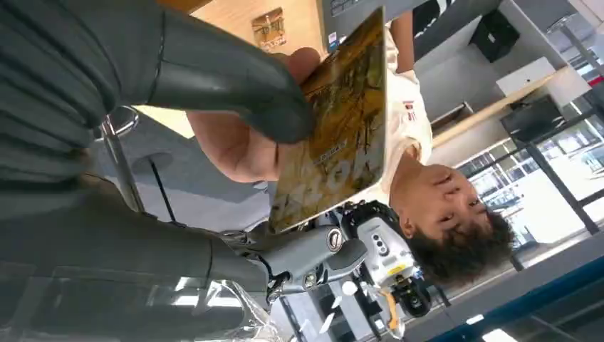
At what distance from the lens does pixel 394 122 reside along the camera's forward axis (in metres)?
0.755

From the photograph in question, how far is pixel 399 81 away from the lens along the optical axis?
814 mm

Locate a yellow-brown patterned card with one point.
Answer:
(335, 128)

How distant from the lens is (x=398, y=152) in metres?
0.722
